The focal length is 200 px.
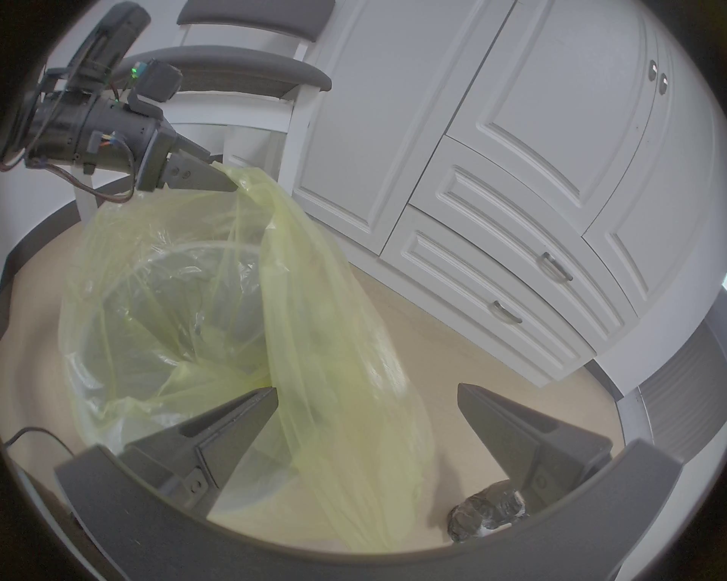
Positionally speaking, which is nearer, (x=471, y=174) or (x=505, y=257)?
(x=471, y=174)

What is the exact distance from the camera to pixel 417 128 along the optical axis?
0.354 meters

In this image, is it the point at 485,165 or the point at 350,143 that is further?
the point at 350,143

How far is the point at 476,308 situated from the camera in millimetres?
521

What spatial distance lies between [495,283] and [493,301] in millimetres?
58

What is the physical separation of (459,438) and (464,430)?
28 mm

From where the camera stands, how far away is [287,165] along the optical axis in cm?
24.1

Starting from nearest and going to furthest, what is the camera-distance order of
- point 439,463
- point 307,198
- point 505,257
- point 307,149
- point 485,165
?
point 439,463, point 485,165, point 505,257, point 307,149, point 307,198

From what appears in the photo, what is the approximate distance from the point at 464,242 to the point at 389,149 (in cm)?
29.1

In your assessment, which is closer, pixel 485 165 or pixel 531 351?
pixel 485 165

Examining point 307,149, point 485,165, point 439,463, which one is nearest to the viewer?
point 439,463

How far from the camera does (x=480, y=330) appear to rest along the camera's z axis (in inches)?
21.91

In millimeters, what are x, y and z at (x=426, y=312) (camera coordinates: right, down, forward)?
(201, 69, 615)

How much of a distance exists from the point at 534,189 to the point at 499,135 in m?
0.138

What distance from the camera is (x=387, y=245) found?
546 mm

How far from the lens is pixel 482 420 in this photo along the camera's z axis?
0.068 metres

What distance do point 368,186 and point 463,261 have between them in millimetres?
314

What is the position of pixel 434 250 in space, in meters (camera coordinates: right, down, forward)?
(0.185, -0.106, 0.496)

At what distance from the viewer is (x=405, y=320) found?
0.557 m

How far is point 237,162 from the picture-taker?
1.993 feet

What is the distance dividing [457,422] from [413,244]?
46.1 cm

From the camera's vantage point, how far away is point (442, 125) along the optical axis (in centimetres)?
32.9

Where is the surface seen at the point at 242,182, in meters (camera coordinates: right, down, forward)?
(-0.110, -0.097, 0.145)
